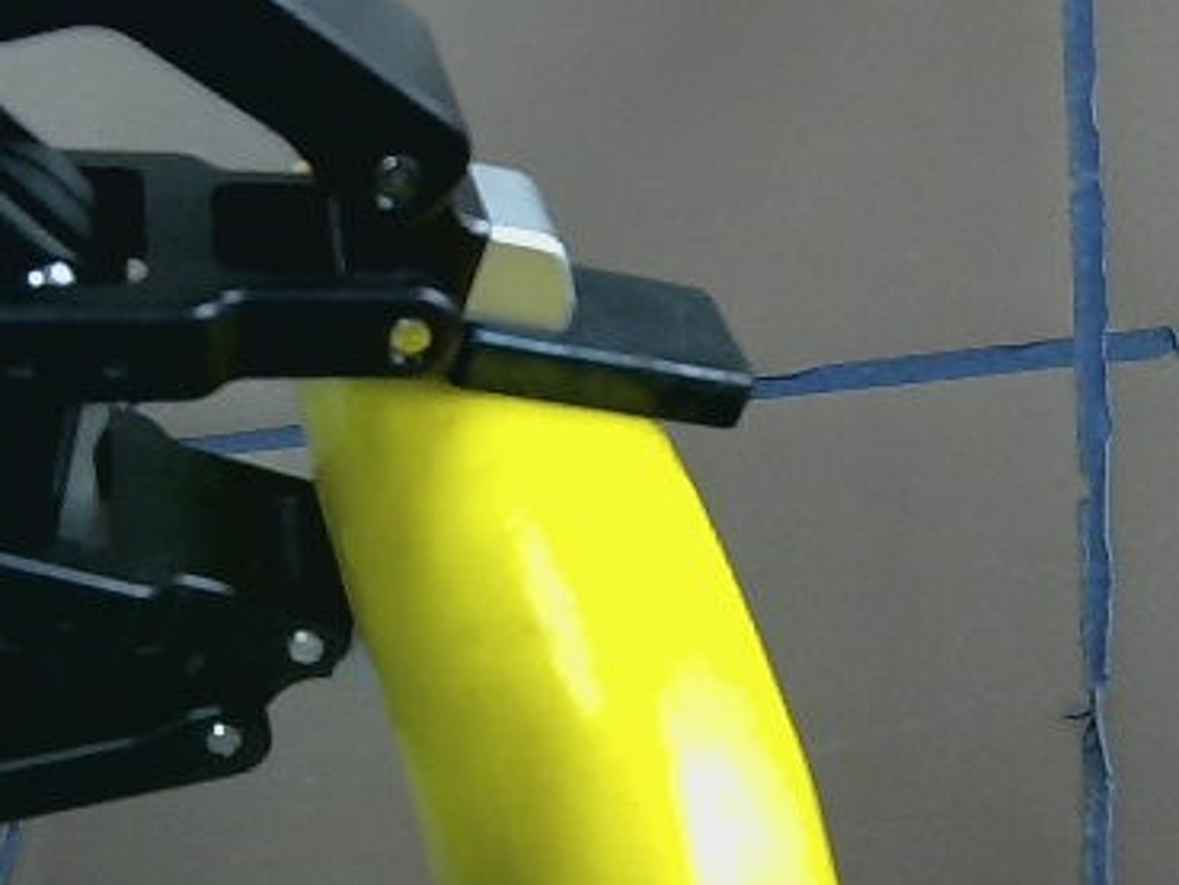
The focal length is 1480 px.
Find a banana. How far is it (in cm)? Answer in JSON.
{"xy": [618, 806], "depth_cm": 15.8}
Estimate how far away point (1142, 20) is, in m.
0.480
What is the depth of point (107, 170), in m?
0.176
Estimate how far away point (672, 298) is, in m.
0.189
